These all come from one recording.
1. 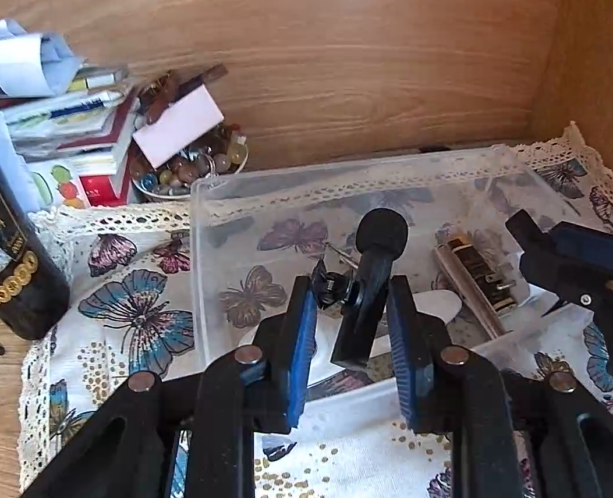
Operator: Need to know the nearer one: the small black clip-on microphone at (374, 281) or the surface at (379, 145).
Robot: The closer one is the small black clip-on microphone at (374, 281).
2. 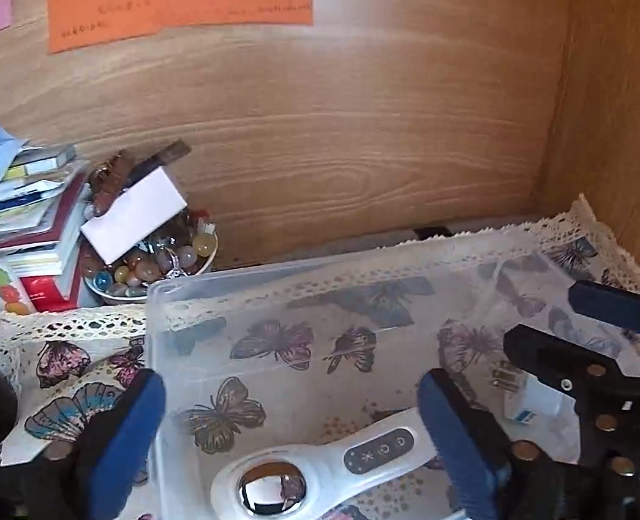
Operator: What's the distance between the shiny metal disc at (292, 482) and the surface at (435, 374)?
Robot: I get 87 mm.
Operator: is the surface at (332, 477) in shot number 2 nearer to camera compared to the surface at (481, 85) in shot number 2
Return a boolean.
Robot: true
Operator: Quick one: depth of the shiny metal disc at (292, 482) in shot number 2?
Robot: The camera is 143 mm from the shiny metal disc at (292, 482) in shot number 2.
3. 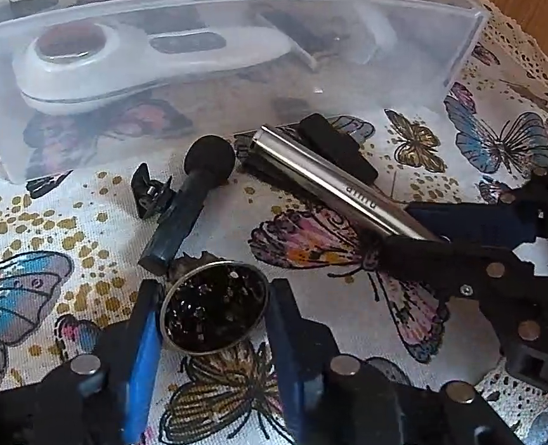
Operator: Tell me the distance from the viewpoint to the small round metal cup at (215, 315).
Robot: 113 mm.
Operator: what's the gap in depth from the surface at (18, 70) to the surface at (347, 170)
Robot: That's about 76 mm.
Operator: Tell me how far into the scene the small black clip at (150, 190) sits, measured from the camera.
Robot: Estimated at 132 mm.
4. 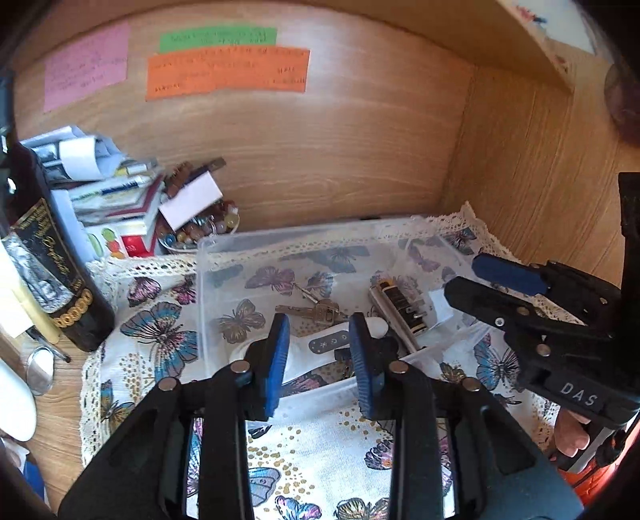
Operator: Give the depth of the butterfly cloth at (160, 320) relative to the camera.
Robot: 201 mm from the camera.
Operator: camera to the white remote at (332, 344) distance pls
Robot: Depth: 200 mm.
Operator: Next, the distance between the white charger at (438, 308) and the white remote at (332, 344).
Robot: Best guess: 116 mm.
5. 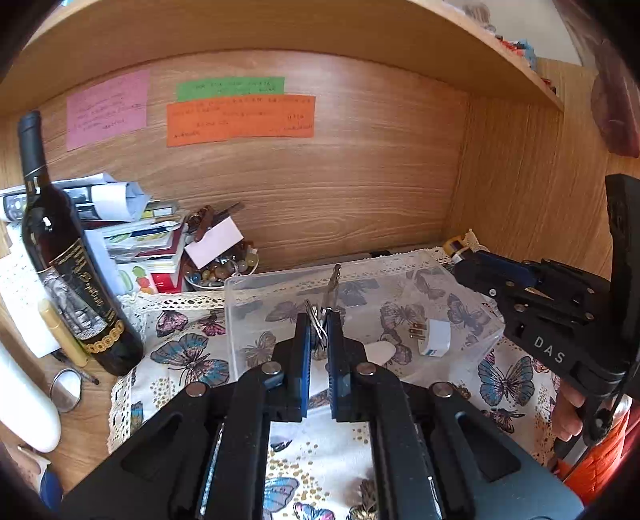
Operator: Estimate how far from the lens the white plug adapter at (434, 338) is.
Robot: About 241 mm.
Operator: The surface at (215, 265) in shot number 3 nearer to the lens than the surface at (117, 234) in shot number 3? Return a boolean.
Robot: true
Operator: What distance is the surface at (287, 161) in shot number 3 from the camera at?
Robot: It's roughly 157 mm from the lens.
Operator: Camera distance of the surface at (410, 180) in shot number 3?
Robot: 187 mm.
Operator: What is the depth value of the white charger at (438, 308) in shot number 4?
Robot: 227 mm or so.
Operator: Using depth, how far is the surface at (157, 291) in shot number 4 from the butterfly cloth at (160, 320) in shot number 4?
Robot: approx 38 mm
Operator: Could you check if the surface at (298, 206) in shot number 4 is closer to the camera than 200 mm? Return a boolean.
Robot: false
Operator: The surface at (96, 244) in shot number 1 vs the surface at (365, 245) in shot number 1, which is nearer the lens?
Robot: Looks like the surface at (365, 245) in shot number 1.
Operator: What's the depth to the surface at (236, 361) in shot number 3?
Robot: Somewhere near 118 mm.
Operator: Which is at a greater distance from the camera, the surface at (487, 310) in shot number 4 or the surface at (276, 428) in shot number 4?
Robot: The more distant is the surface at (276, 428) in shot number 4.
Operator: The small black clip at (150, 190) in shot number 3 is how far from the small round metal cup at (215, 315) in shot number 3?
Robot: Best guess: 51 mm.
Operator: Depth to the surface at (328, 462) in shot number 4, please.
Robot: 137 mm, roughly.
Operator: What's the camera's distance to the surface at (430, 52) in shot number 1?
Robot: 330 mm from the camera.
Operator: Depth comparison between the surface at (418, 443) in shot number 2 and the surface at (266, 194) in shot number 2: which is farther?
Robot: I'd go with the surface at (266, 194) in shot number 2.
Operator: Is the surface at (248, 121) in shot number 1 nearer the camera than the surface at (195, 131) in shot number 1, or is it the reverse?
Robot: The nearer one is the surface at (195, 131) in shot number 1.
